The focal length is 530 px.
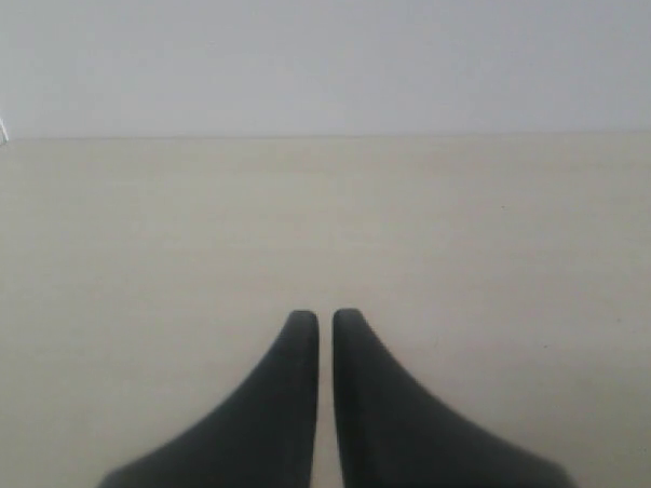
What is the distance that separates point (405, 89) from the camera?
63.5cm

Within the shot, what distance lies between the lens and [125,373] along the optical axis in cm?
36.2

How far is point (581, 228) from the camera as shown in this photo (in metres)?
0.49

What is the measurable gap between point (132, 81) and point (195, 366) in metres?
0.42

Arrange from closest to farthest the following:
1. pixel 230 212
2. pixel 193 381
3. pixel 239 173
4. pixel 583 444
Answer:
pixel 583 444, pixel 193 381, pixel 230 212, pixel 239 173

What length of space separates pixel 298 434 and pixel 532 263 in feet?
1.36

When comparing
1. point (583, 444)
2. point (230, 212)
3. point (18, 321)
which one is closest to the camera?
point (583, 444)

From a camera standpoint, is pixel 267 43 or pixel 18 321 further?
pixel 267 43

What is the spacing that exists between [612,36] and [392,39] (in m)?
0.24

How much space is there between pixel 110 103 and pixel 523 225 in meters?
0.51

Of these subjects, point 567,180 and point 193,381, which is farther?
point 567,180

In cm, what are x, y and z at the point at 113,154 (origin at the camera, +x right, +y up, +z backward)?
(-25.9, 10.9, -65.2)

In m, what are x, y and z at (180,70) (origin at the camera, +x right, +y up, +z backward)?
(-0.173, 0.208, -0.633)

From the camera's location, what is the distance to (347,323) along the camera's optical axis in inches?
4.47

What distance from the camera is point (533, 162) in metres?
0.60

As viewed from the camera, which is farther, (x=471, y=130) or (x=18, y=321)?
(x=471, y=130)

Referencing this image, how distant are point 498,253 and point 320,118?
30.5 cm

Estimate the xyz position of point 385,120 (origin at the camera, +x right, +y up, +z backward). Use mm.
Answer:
(76, 155, -660)

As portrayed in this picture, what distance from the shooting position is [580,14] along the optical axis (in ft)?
1.90

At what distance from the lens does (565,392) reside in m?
0.34

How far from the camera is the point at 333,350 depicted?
108mm

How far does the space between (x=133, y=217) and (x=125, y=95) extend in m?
0.21

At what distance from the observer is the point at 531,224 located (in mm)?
496
